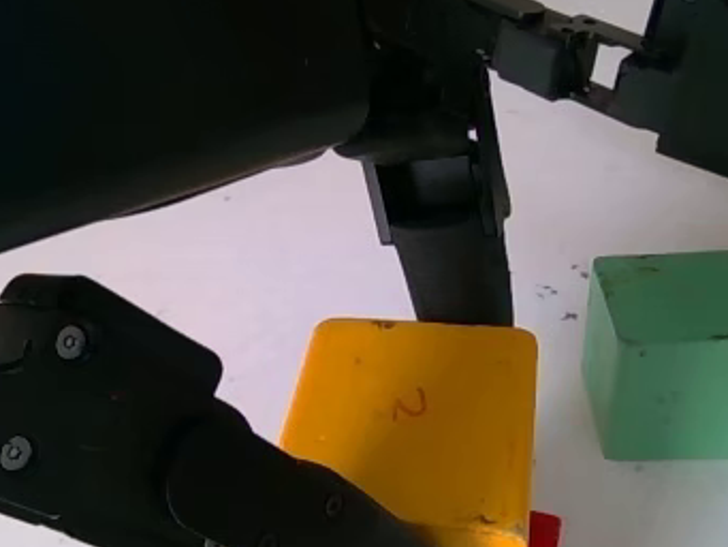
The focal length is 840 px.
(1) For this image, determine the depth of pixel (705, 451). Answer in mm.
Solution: roughly 269mm
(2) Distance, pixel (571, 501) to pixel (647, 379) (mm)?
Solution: roughly 44mm
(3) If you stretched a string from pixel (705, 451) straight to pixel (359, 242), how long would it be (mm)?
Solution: roughly 177mm
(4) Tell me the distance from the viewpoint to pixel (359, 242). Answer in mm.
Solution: roughly 389mm
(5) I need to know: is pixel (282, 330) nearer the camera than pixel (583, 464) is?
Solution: no
